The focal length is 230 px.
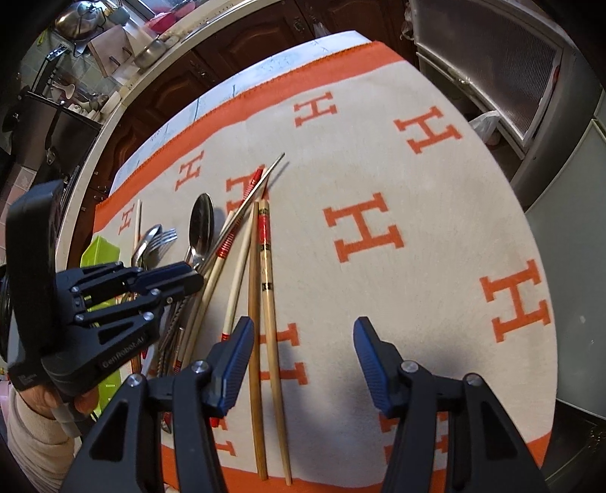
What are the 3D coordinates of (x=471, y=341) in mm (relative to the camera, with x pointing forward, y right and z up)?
(110, 104, -50)

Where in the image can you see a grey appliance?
(568, 227)

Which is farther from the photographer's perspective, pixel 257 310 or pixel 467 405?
pixel 257 310

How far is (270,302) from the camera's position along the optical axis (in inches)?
6.53

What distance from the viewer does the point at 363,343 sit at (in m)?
0.096

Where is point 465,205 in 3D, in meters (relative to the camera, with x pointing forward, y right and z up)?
(0.130, 0.113, 0.039)

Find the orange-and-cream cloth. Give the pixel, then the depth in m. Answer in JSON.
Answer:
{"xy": [379, 151], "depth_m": 0.167}

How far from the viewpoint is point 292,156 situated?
199 millimetres

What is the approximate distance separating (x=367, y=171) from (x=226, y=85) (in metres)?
0.359

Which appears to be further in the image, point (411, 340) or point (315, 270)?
point (315, 270)

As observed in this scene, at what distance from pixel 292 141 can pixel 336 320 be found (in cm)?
16.8

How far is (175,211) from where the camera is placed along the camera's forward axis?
24.7 cm

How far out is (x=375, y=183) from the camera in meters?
0.162

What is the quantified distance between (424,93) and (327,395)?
0.275 metres

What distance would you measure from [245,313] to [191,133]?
29.8 cm

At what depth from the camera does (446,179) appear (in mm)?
139

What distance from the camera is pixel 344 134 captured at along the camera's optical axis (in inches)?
7.26

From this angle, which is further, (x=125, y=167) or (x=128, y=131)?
(x=128, y=131)

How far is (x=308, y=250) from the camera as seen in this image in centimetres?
16.8
